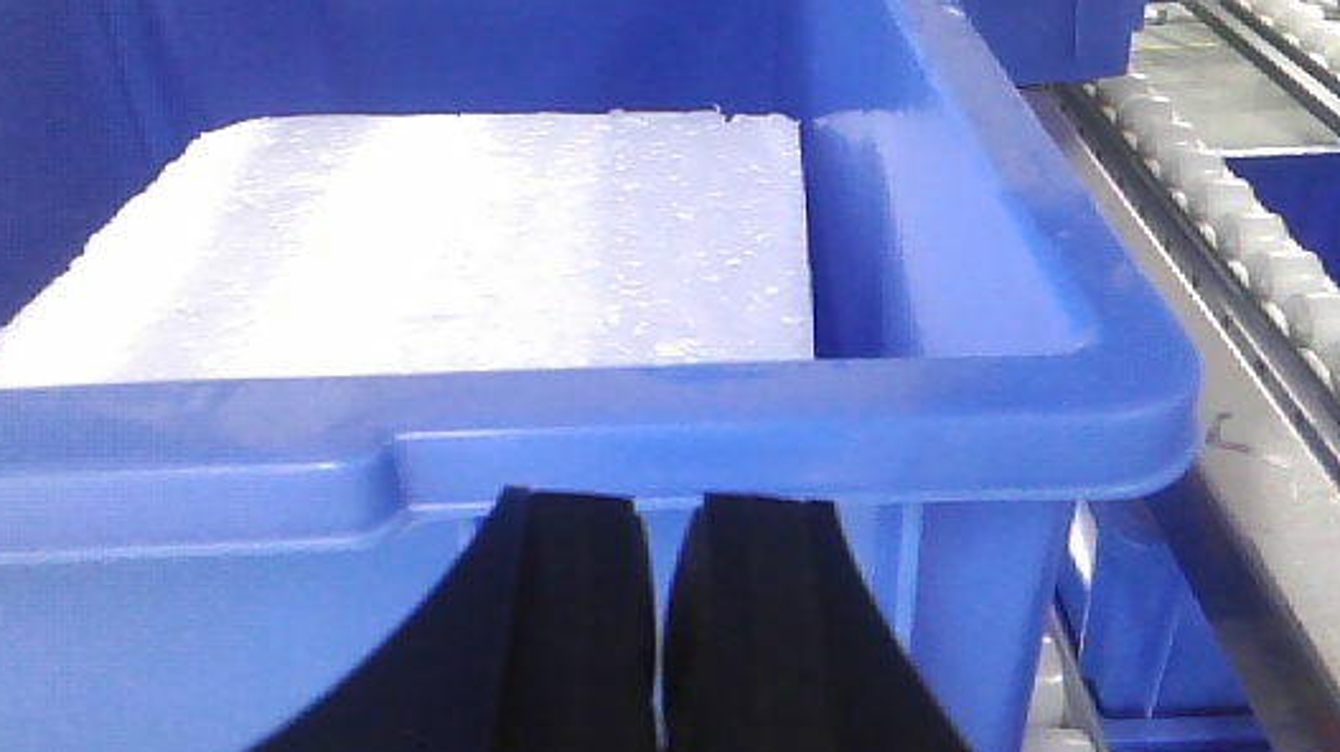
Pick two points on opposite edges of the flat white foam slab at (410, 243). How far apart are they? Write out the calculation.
Physical span ≈ 23.6 cm
Endpoints: (80, 255), (807, 229)
Apparent span = √((807 - 80)² + (255 - 229)²) = 727 px
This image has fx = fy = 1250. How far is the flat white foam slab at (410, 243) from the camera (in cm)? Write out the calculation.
Depth = focal length · physical span / apparent span = 1250 · 23.6 / 727 = 40.6 cm
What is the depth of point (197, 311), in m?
0.377
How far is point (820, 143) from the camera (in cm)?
45.7
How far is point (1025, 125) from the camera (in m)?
0.243
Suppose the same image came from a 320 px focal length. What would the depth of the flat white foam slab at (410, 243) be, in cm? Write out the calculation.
Depth = focal length · physical span / apparent span = 320 · 23.6 / 727 = 10.4 cm
